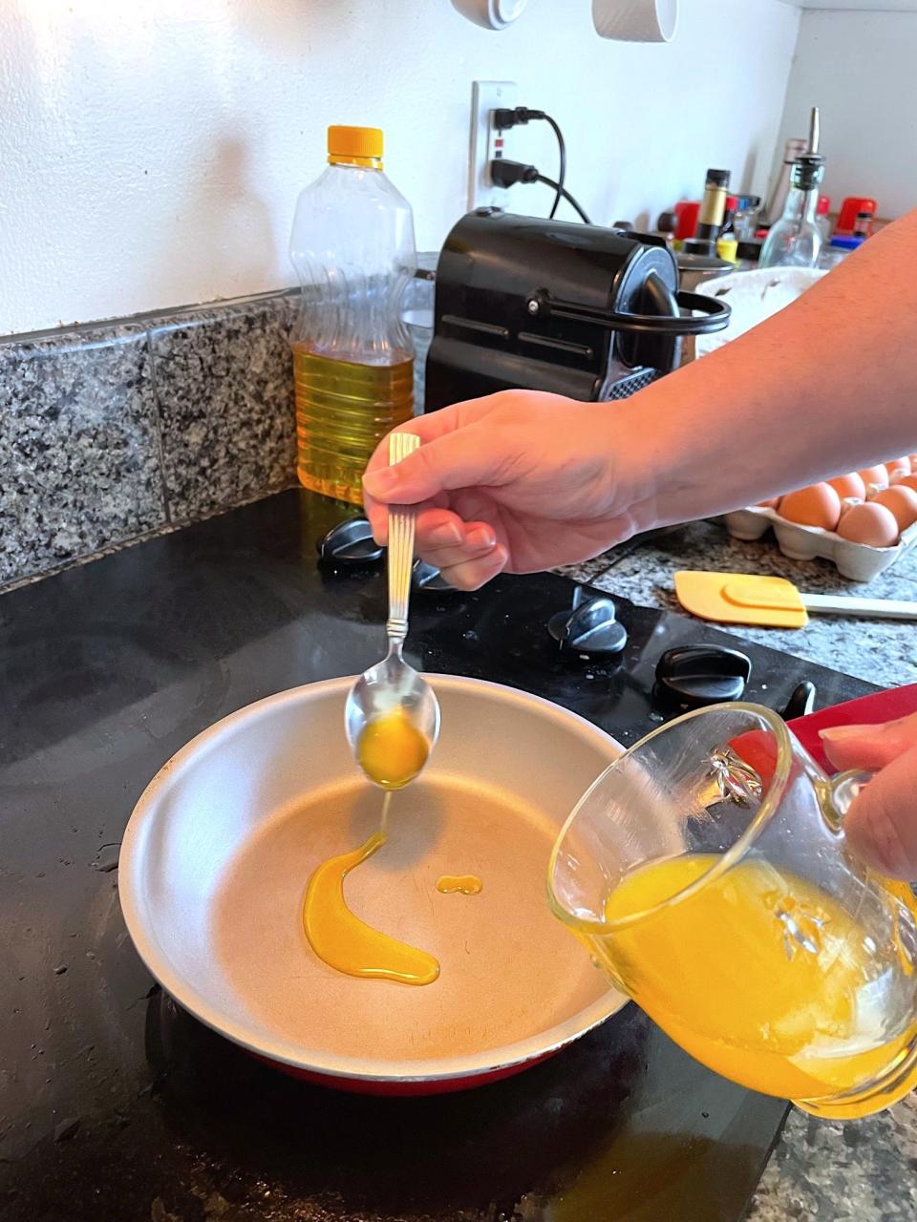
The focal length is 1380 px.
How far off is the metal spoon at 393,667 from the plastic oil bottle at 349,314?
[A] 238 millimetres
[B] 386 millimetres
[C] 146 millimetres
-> B
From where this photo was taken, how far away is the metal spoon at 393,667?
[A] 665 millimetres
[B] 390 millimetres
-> A
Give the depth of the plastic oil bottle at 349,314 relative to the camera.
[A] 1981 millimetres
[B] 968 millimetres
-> B
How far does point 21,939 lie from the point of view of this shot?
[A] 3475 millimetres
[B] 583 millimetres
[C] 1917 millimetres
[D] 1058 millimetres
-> B
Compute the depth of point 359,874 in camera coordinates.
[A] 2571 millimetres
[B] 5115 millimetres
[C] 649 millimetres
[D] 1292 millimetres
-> C
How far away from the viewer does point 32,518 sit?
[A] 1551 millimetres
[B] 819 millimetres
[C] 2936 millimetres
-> B
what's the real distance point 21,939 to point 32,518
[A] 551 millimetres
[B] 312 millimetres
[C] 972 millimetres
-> B
